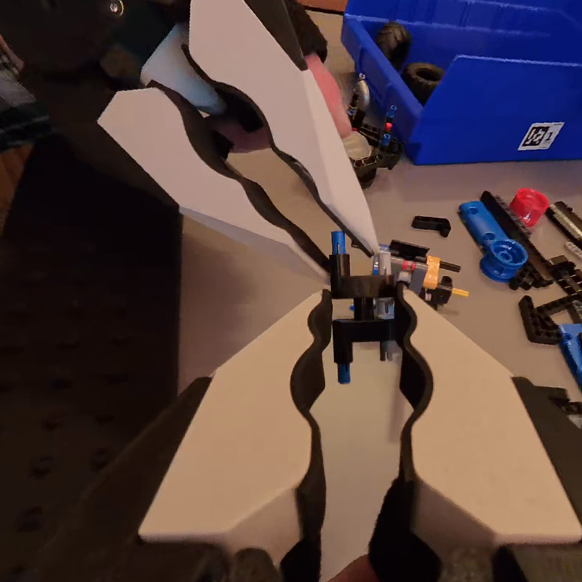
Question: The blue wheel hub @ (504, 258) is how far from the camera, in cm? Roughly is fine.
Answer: 31 cm

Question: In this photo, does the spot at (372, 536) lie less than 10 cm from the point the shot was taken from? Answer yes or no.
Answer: no

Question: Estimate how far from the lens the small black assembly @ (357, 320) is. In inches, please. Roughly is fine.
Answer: 6 in

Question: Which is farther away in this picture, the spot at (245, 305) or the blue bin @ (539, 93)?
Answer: the blue bin @ (539, 93)

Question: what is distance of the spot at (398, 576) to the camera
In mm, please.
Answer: 183 mm

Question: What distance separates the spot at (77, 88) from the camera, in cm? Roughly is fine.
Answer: 17 cm

